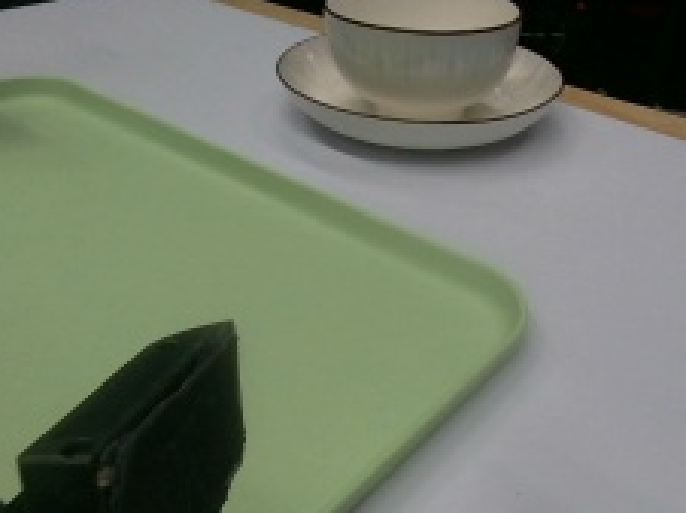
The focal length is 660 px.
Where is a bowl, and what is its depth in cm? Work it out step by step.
Pixel: (423, 34)
Endpoints: (332, 50), (514, 50)
Size in the image = 514 - 332 = 182 px
Real size ~ 10.2 cm
Distance from the camera = focal length * real size / size in the image = 660 * 10.2 / 182 = 37.0 cm
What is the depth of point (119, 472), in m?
0.063
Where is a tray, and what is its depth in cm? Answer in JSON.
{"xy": [25, 232], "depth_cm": 29.8}
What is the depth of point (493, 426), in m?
0.226
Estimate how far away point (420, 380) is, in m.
0.238
